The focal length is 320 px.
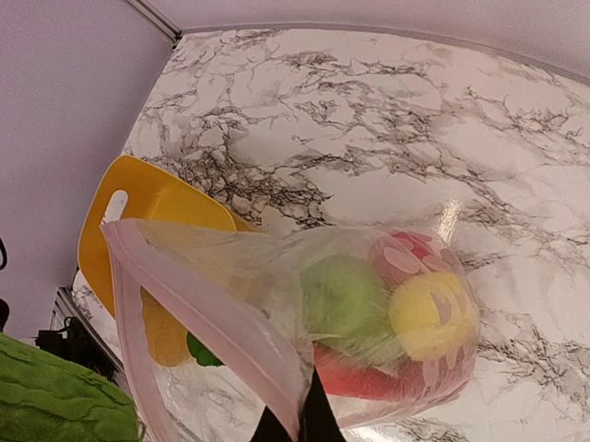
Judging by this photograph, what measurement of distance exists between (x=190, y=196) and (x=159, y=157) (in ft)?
0.46

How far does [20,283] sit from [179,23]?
2.492ft

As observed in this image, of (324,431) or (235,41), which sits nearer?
(324,431)

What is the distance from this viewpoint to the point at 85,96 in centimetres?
59.4

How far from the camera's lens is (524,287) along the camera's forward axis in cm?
28.3

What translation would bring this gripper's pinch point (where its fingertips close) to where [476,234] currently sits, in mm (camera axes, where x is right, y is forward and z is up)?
(215, 227, 33)

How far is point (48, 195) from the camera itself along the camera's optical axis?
0.59m

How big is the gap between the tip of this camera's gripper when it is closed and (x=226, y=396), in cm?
34.5

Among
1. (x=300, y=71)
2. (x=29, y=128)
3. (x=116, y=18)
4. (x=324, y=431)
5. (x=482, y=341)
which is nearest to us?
(x=324, y=431)

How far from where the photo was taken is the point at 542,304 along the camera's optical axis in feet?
0.88

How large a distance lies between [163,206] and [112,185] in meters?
0.10

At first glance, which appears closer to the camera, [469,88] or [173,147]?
[469,88]

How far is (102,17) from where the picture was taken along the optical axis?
0.55 m

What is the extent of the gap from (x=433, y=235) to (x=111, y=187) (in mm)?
483

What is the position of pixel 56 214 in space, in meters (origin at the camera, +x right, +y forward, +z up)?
(-0.552, 0.624, 0.010)

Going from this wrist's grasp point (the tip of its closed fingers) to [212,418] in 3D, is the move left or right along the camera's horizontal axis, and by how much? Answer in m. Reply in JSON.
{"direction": "left", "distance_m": 0.104}

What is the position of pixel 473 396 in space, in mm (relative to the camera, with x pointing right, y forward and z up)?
(211, 278, -202)

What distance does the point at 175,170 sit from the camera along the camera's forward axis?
1.799 ft

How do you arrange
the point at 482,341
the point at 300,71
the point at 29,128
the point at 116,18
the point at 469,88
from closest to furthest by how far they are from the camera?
the point at 482,341 < the point at 469,88 < the point at 300,71 < the point at 29,128 < the point at 116,18

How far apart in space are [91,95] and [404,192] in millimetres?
693

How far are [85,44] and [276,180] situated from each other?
565 millimetres

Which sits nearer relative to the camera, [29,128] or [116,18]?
[29,128]

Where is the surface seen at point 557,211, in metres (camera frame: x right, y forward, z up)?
(0.316, 0.279, 0.008)

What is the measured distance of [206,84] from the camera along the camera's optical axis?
56.9 cm

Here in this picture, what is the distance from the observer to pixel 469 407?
0.28 meters

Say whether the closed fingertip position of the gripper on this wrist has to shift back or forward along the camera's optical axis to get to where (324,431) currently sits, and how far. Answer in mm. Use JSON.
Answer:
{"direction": "back", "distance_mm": 34}

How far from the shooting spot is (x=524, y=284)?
0.28 meters
